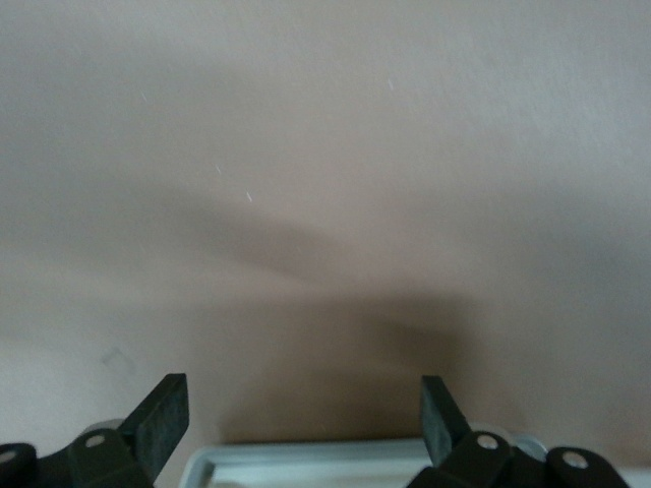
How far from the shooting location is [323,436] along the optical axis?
32.9 centimetres

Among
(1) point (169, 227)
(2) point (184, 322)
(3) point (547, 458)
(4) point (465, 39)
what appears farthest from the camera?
(2) point (184, 322)

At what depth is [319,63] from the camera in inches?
8.78

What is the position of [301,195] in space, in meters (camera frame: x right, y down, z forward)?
(-0.017, -0.034, 0.252)

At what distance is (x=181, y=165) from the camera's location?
0.809ft

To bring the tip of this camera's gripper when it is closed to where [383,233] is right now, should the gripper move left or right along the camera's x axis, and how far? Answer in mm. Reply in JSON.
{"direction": "right", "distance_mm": 47}

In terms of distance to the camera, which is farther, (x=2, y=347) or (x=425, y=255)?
(x=2, y=347)

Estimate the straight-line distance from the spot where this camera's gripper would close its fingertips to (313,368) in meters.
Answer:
0.142

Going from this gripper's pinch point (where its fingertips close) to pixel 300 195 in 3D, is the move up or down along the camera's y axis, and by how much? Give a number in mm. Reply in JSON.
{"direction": "up", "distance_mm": 96}

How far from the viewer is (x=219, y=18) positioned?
8.50 inches

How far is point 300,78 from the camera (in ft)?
0.742

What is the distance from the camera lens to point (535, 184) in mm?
246

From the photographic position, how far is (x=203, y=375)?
0.308 m

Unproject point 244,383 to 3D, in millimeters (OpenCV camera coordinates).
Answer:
(-66, 107, 310)

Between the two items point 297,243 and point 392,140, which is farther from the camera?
point 297,243

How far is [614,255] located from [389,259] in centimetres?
15.1

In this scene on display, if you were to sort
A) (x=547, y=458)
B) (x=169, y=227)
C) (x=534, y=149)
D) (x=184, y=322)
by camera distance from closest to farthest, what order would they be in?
(x=547, y=458)
(x=534, y=149)
(x=169, y=227)
(x=184, y=322)

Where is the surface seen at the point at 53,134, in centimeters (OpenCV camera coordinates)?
(-17.0, -7.0, 24.1)

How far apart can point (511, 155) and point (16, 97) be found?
11.79 inches

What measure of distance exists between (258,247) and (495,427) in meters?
0.242

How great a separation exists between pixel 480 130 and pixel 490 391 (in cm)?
20.0

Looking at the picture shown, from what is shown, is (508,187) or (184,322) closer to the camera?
(508,187)

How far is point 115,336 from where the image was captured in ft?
0.970

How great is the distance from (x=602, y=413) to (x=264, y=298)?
28.3 centimetres

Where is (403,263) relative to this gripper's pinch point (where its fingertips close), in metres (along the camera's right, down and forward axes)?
(0.061, -0.052, 0.104)

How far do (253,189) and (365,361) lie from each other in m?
0.152

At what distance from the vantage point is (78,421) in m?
0.328
